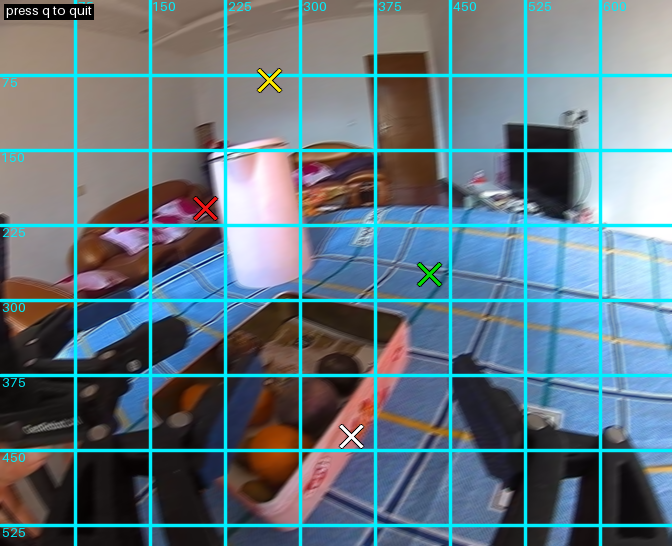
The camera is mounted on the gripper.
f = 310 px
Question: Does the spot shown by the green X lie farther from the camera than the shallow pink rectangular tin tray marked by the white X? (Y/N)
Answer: Y

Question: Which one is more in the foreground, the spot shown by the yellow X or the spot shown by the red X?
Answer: the spot shown by the red X

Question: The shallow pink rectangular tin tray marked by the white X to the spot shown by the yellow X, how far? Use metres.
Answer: 4.62 m

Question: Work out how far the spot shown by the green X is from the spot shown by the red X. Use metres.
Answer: 3.30 m

